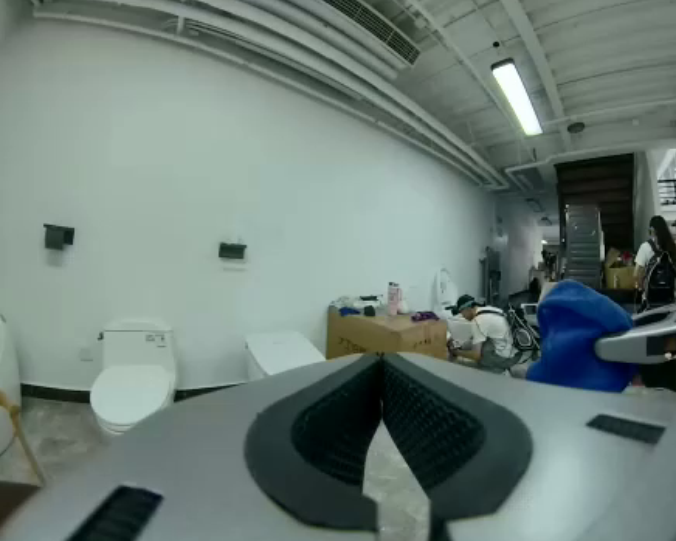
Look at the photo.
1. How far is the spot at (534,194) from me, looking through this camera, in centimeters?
About 345.6 cm
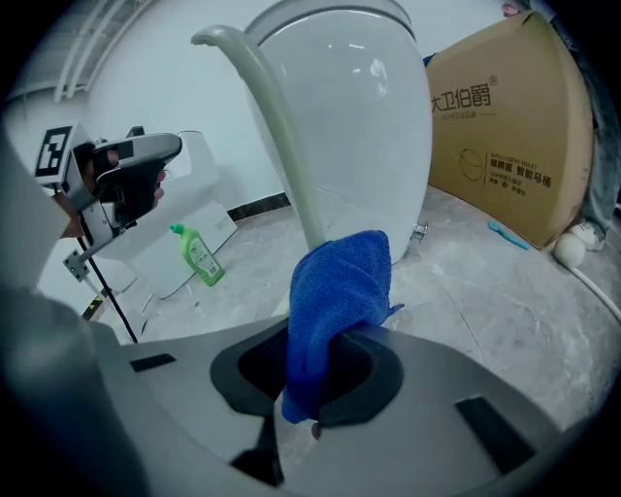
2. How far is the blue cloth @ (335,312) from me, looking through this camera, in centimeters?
About 8.1 cm
